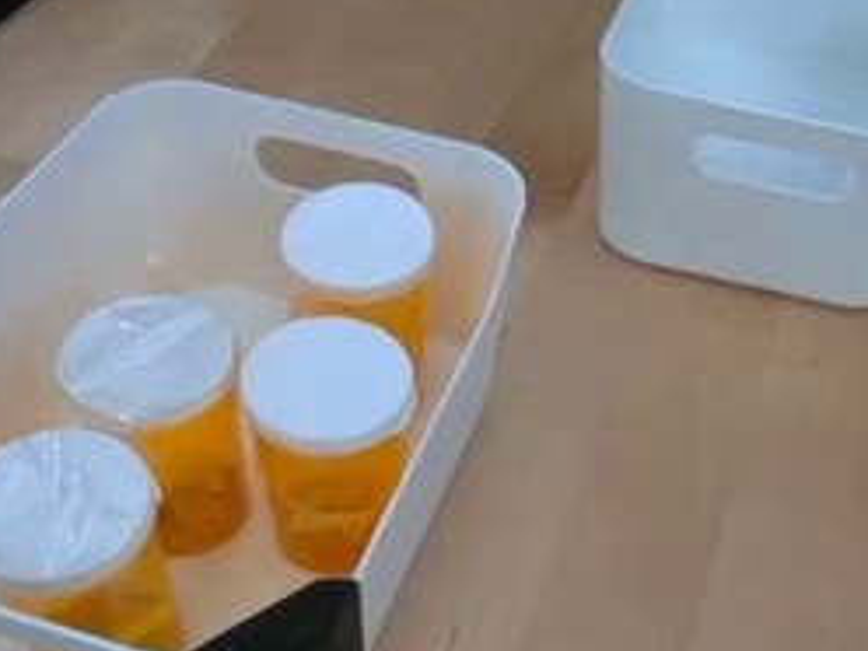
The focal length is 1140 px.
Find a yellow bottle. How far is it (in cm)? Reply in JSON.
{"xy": [145, 358], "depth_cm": 30.2}
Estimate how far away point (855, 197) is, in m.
0.415
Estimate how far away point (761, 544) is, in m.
0.372
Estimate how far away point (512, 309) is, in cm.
43.7
